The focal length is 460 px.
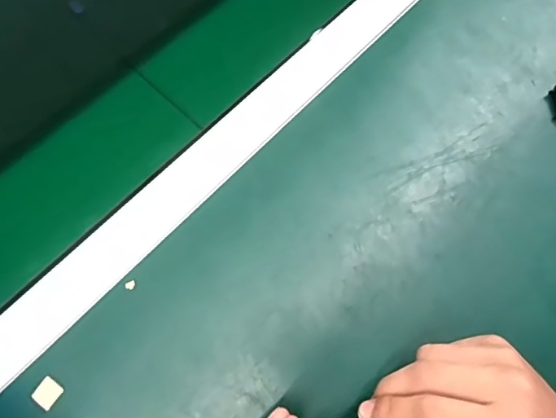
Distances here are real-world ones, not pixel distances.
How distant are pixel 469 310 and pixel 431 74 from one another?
0.667 feet

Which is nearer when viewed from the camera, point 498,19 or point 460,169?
point 460,169

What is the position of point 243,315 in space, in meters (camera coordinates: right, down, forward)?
(-0.024, 0.075, 0.348)

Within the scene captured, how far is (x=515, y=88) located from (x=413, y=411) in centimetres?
29.4

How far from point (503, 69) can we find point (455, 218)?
0.154 meters

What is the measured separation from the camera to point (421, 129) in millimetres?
386

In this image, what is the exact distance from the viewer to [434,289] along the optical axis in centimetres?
35.4

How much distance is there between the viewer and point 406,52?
40.9 centimetres

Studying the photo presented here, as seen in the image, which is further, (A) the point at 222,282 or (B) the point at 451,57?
(B) the point at 451,57

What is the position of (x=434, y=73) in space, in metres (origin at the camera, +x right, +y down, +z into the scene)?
(0.143, -0.124, 0.403)

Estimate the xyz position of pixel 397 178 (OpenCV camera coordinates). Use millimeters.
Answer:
(99, -27, 375)

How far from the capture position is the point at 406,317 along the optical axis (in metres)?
0.348

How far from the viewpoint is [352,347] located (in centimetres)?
34.3

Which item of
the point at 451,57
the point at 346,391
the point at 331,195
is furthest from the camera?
the point at 451,57

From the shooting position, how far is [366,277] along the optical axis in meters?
0.354

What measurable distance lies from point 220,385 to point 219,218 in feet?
0.386

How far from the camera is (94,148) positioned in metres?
0.400

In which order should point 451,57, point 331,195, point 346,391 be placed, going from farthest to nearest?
point 451,57
point 331,195
point 346,391

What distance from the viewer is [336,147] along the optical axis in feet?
1.240

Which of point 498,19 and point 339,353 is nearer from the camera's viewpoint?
point 339,353

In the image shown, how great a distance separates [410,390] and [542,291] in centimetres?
16.0

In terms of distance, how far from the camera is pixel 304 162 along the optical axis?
377 millimetres

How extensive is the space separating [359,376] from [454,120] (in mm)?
223
